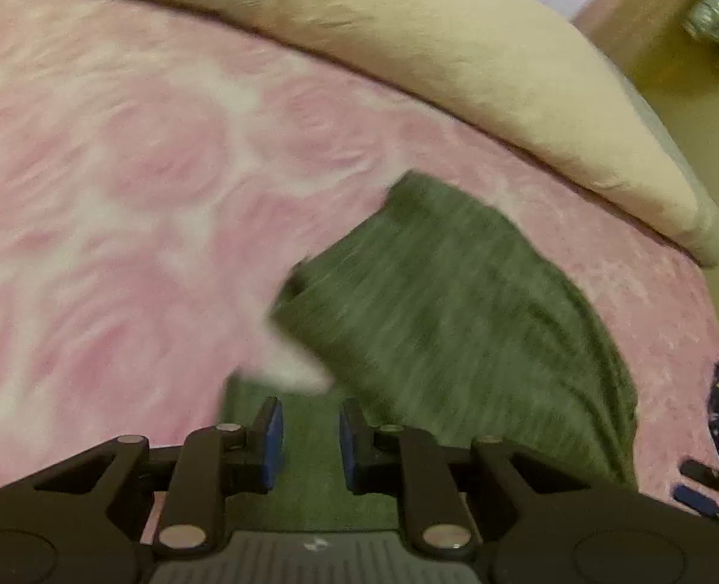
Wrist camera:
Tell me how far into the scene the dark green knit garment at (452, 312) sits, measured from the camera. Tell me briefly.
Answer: Depth: 30.8 centimetres.
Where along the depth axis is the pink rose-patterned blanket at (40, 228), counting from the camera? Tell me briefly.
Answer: Estimated at 20.0 centimetres.
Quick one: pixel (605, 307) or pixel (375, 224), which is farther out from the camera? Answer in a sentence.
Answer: Pixel (605, 307), it's more distant.
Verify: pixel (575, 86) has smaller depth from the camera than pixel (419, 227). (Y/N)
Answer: N
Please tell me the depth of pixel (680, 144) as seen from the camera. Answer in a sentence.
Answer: The depth is 164.5 centimetres.
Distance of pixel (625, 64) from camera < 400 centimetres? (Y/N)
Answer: Y
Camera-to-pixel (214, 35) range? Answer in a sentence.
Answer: I'd estimate 35.1 centimetres.
